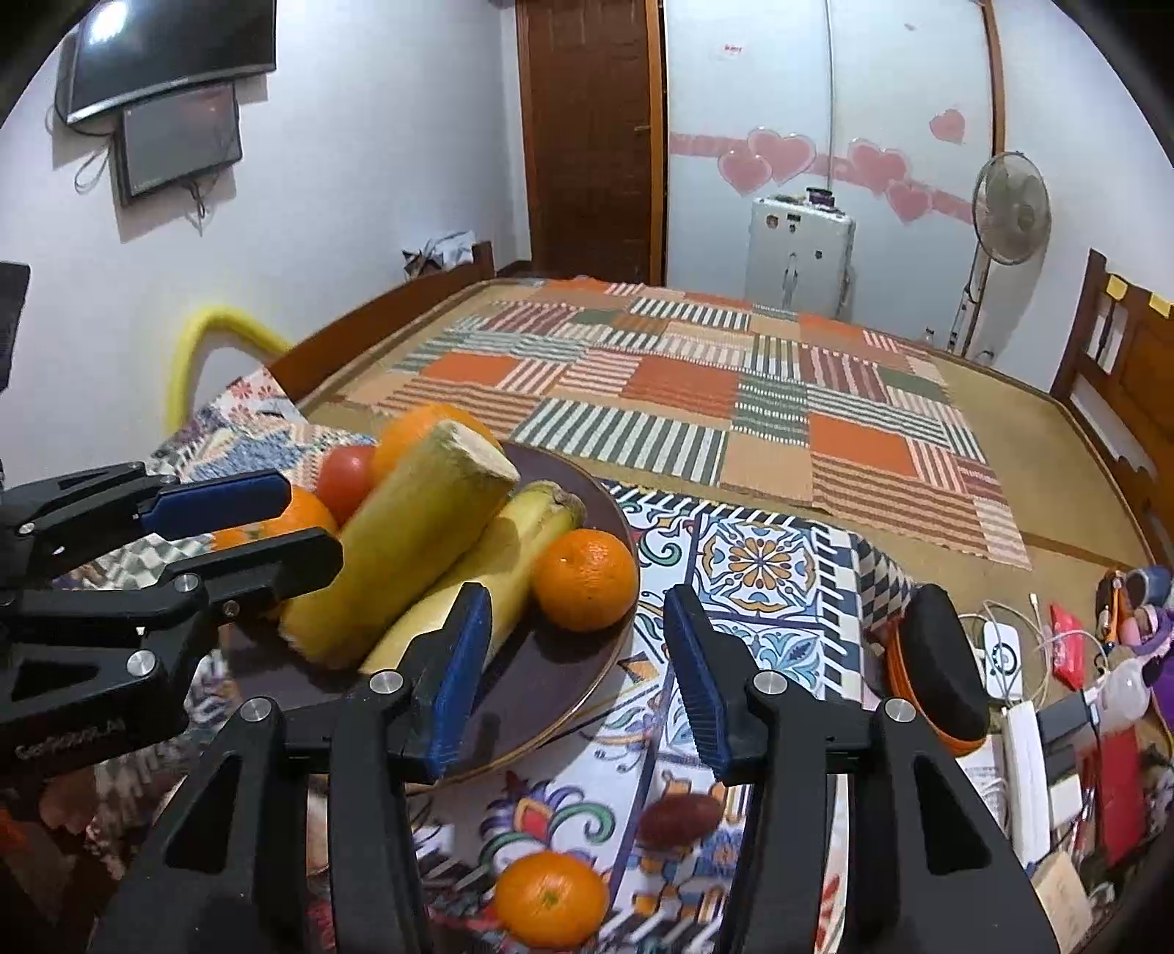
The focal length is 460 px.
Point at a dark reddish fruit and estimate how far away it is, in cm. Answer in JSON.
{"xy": [677, 818], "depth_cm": 11.4}
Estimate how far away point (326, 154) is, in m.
1.127
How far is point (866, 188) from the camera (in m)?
1.250
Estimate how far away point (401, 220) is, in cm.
163.3
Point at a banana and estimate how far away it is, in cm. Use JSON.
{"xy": [505, 556], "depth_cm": 16.4}
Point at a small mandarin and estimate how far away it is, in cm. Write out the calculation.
Position in the image: (585, 580)
Edges: (542, 611), (630, 552)
Size in pixels = sqrt((630 - 542)^2 + (611 - 552)^2) = 106 px
True size ≈ 3.7 cm
Depth = focal length * true size / size in pixels = 460 * 3.7 / 106 = 16.1 cm
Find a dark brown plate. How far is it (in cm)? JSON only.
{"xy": [558, 682], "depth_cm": 14.9}
